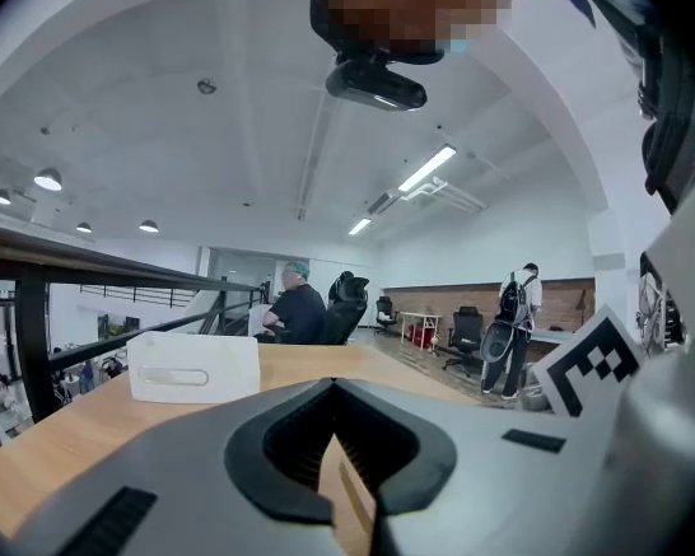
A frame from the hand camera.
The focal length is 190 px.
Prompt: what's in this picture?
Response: A wide-angle gripper view over a wooden table in a white-walled office, with a white rectangular object on the table and two people in the background.

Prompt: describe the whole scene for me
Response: The camera looks past a gripper onto a light wooden table beside a dark metal railing, in a large room with white walls and ceiling lights. One person sits near the table, and another stands further back on the right wearing a backpack. There are black office chairs around the room and a black and white marker on the right side.

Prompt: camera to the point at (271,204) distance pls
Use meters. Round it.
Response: About 5.1 m

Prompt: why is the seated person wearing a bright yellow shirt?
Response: It's not yellow, the shirt is dark.

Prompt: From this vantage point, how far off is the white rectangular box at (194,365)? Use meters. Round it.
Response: About 0.3 m

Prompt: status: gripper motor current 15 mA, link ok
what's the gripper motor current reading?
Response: 15 mA

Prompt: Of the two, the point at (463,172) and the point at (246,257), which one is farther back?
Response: The point at (246,257)

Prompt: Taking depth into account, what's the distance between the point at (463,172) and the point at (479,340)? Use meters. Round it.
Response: About 2.7 m

